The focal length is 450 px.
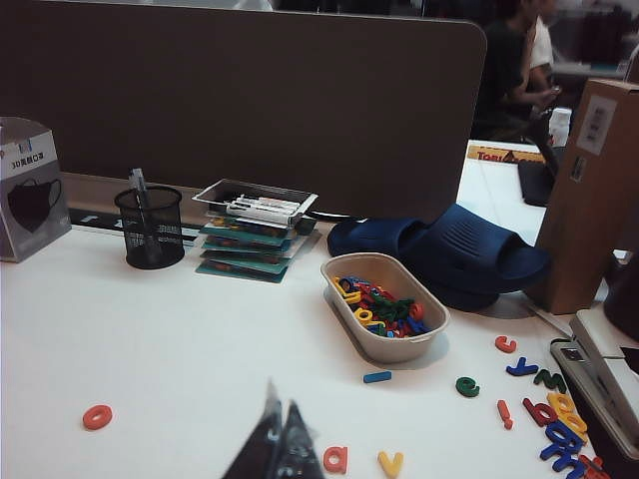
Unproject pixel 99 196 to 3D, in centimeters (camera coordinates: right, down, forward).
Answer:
(-43.4, -8.1, 87.6)

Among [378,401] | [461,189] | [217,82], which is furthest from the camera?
[461,189]

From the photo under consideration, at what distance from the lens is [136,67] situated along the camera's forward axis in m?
0.768

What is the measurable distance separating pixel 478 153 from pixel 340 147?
0.639 meters

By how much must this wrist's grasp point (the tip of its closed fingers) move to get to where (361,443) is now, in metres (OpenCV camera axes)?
(0.042, 0.151, 0.321)

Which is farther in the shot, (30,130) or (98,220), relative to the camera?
(98,220)

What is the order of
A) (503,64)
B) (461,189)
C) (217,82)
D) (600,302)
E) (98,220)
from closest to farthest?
1. (600,302)
2. (217,82)
3. (98,220)
4. (461,189)
5. (503,64)

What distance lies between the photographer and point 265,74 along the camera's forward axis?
0.729 metres

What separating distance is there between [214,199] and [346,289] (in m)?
0.269

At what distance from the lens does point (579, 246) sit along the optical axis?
570mm

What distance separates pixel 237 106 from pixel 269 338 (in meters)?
0.415

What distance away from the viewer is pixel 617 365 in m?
0.453

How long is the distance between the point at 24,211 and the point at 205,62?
35.5 centimetres

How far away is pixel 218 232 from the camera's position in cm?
69.7

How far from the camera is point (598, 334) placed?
1.579 feet

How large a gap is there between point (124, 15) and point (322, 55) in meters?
0.330

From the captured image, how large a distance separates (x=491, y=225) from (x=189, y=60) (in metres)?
0.539

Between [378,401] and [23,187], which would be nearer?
[378,401]

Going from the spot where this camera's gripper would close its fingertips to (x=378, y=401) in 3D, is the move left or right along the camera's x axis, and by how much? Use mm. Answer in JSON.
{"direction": "right", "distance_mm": 63}

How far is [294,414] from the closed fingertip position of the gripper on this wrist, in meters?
0.372

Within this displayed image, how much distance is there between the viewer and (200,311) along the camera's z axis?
583 millimetres

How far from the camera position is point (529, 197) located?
0.980 meters

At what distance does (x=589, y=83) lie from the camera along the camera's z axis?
1.741 feet

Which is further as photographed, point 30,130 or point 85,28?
point 85,28

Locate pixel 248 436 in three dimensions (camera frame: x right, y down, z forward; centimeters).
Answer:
(-7.1, 18.2, 41.8)

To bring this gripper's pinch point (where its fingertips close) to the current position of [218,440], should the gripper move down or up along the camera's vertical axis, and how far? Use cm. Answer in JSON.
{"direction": "down", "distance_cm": 14.6}

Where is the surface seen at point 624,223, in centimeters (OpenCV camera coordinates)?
(37.1, -1.9, 56.6)
